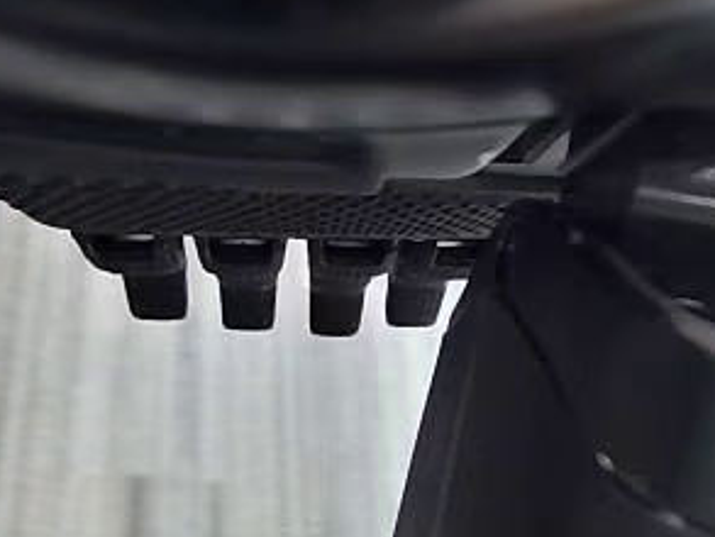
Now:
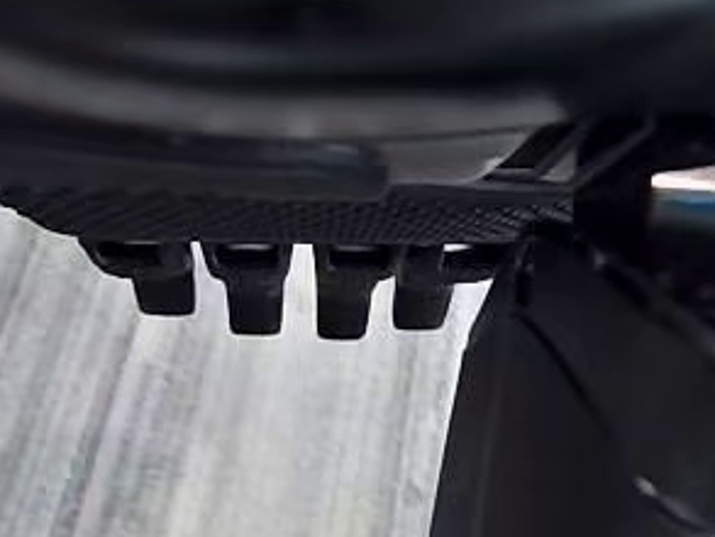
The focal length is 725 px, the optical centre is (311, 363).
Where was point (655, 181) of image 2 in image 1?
moved
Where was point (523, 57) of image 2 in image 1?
on the gripper
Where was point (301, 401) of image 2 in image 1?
out of view
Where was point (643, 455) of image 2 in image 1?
on the gripper
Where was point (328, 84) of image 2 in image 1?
on the gripper
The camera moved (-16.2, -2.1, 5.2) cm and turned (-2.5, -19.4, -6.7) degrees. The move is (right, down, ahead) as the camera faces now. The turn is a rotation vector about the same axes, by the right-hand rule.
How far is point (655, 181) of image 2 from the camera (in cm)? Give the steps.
Same point in image 1: it moved, so can't triangulate
Estimated depth: about 5.0 cm
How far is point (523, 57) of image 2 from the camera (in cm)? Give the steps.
Same point in image 1: it moves with the camera, so can't triangulate
Estimated depth: about 5.0 cm
